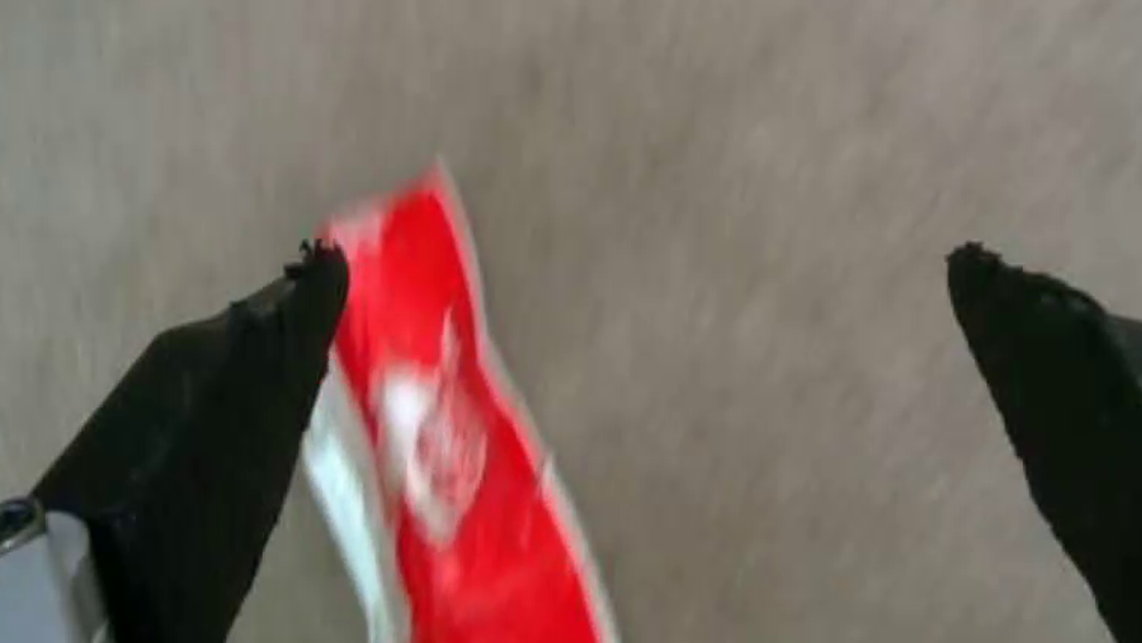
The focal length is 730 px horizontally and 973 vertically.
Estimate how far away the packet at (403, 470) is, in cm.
28.2
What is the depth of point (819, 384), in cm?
34.3
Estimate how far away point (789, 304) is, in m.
0.35
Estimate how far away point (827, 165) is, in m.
0.37
